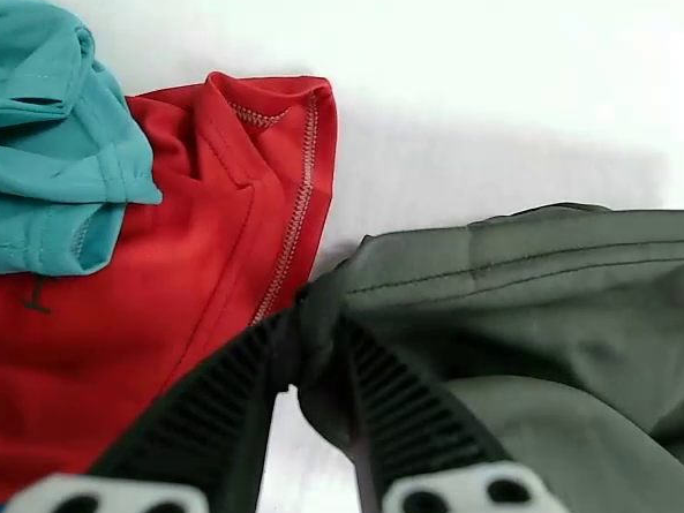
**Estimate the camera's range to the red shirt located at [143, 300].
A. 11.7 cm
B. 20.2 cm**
B

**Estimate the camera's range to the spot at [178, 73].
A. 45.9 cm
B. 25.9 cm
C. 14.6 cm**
B

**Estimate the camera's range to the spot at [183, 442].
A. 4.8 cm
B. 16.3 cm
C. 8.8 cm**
C

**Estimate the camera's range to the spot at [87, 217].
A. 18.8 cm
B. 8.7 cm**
A

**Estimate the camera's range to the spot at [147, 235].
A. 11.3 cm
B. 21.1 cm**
B

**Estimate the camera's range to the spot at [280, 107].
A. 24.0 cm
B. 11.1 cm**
A

